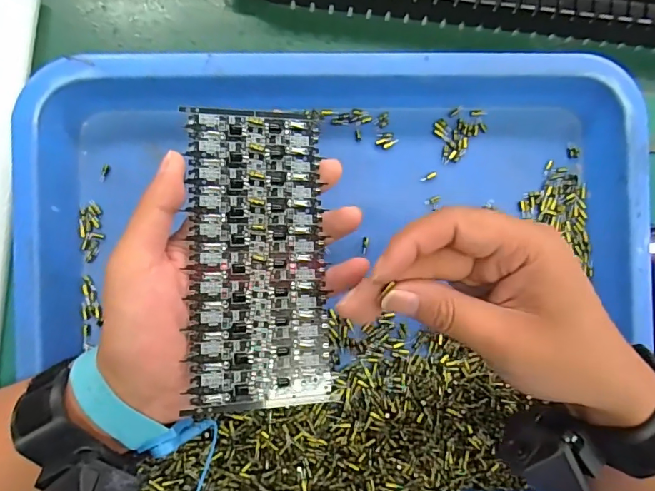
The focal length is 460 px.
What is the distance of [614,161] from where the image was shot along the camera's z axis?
1.108ft

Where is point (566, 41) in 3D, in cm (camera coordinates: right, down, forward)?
(19.7, -16.8, 37.9)

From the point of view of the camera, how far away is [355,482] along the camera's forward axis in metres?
0.335

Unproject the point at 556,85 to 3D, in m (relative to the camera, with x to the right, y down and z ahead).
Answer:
(0.172, -0.121, 0.346)

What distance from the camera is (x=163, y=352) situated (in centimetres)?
23.4

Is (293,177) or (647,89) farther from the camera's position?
(647,89)

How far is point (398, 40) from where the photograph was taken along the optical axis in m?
0.377

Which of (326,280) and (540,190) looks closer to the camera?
(326,280)

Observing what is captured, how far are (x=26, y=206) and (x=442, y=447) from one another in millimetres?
336

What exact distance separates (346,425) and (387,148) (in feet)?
0.692

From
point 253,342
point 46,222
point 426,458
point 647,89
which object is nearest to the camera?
point 253,342

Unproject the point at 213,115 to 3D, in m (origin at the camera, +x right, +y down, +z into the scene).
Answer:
(-0.065, -0.074, 0.263)

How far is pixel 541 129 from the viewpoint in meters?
0.361

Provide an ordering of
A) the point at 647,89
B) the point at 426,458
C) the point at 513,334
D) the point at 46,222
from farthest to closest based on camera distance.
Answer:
the point at 647,89 → the point at 426,458 → the point at 46,222 → the point at 513,334

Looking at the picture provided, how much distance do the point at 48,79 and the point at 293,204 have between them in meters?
0.188

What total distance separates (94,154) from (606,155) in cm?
38.3

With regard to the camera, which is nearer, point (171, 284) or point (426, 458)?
point (171, 284)

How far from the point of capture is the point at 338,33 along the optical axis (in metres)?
0.370

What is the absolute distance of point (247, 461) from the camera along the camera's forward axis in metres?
0.329

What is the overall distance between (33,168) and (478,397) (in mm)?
353

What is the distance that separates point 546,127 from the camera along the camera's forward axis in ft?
1.183

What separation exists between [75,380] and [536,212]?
1.088 feet

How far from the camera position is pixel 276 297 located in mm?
255
